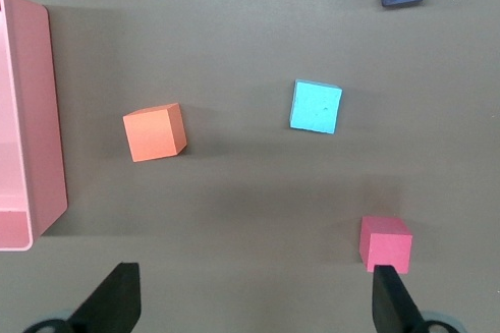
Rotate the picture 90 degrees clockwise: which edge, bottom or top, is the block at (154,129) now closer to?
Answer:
top
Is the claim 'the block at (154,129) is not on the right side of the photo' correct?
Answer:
yes
